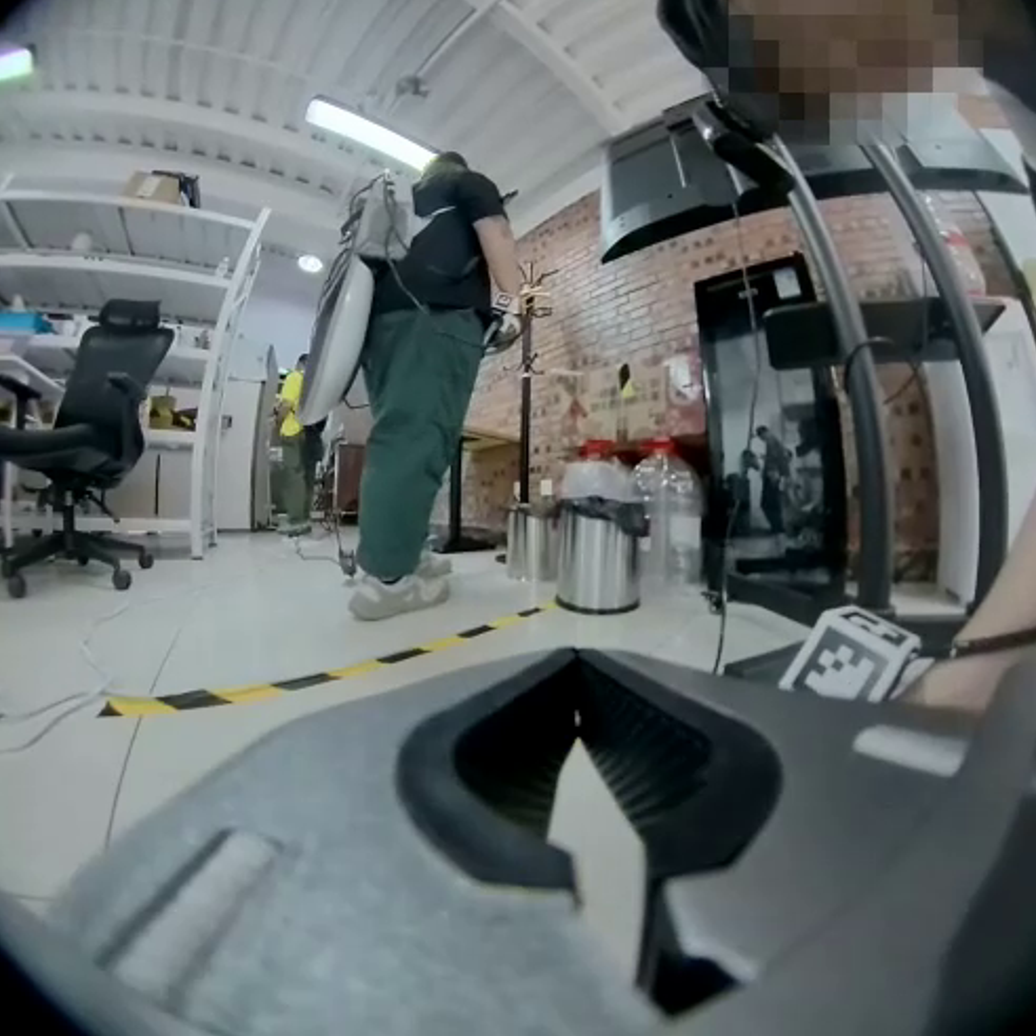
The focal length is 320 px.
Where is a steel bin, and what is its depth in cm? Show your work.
Position in the image: (599, 556)
Edges: (559, 553), (639, 556)
Span in the image = √((639 − 559)² + (556 − 553)²) = 80 px
True span ≈ 20.2 cm
Depth = focal length × true span ÷ span in the image = 320 × 20.2 ÷ 80 = 80.8 cm
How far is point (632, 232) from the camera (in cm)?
65.9
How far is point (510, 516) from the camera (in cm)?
116.4
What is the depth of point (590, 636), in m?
0.632
